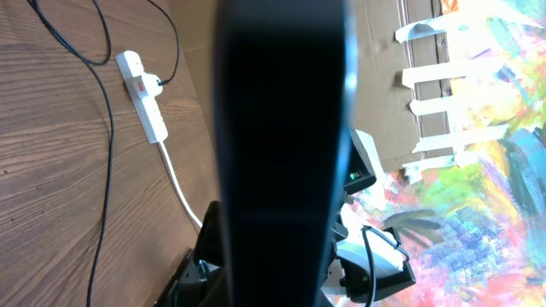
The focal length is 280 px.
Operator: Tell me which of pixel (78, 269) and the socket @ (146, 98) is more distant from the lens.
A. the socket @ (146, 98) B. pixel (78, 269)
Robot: A
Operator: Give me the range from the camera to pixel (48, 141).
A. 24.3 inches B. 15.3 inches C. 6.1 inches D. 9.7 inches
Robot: B
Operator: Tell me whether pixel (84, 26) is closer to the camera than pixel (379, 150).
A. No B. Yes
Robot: B
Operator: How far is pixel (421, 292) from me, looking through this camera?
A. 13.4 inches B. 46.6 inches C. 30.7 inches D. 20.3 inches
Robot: B
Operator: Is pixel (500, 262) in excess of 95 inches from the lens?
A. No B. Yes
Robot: A
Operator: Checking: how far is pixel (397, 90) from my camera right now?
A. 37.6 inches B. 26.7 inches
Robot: A
